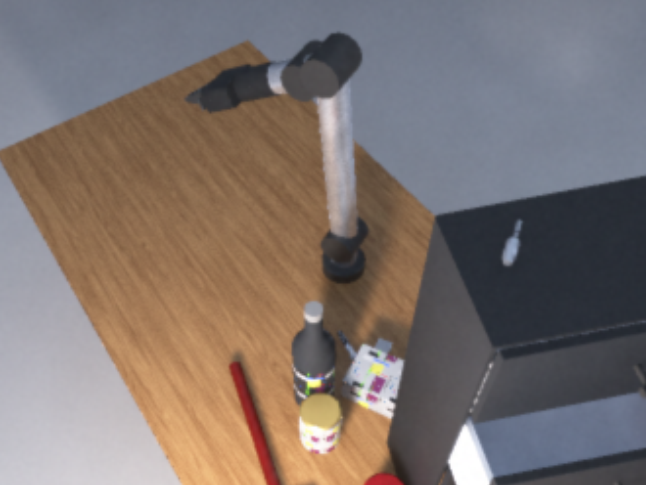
the bottle near column 314, row 354 depth value: 1.15 m
the point at column 496, row 331 depth value: 0.69 m
the point at column 378, row 292 depth value: 1.48 m
the hammer near column 265, row 456 depth value: 1.22 m
